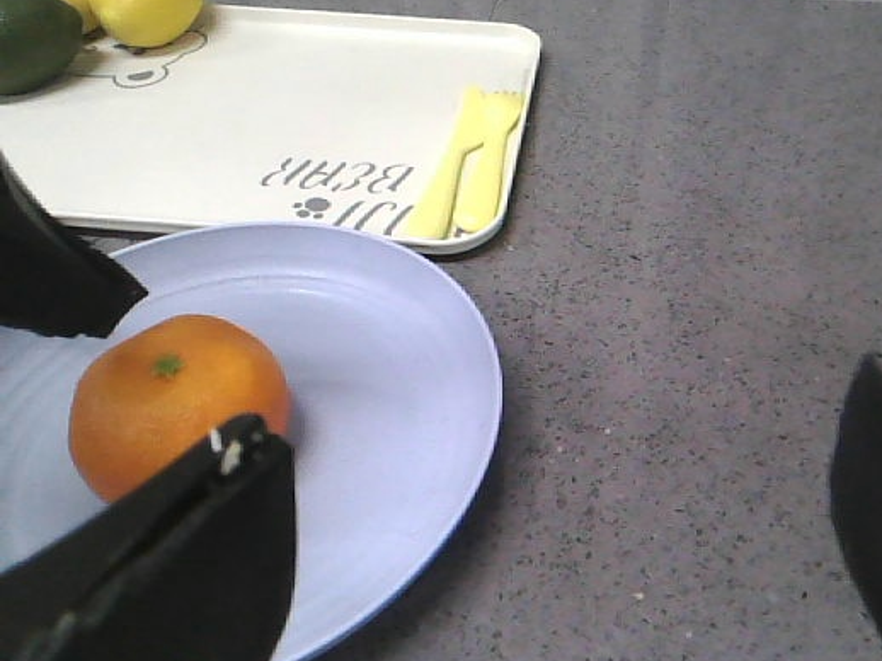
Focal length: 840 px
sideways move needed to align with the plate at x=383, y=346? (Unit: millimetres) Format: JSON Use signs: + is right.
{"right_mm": -76}
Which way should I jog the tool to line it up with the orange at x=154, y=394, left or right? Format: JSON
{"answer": "left"}
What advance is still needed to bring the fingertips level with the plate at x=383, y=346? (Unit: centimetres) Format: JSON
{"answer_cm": 24.2}
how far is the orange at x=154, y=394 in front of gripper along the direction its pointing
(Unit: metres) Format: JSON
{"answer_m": 0.153}
